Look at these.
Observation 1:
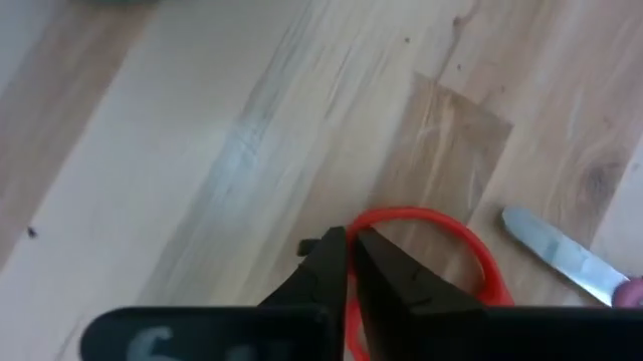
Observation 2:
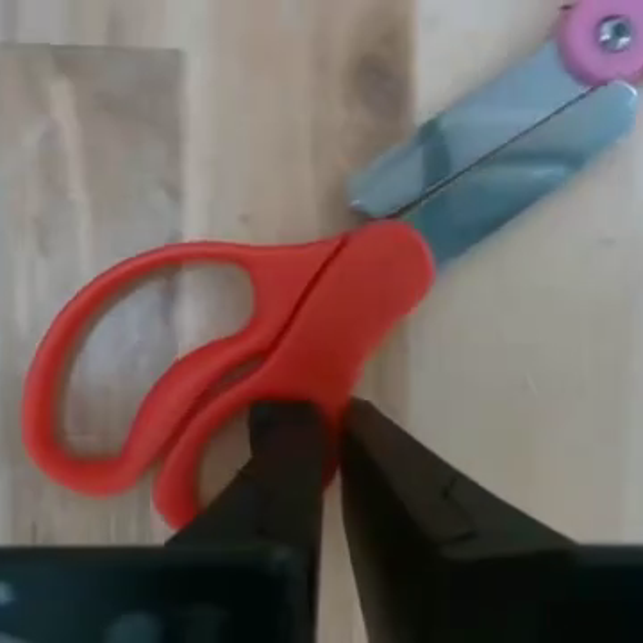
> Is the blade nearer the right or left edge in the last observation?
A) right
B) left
A
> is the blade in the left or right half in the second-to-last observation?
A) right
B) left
A
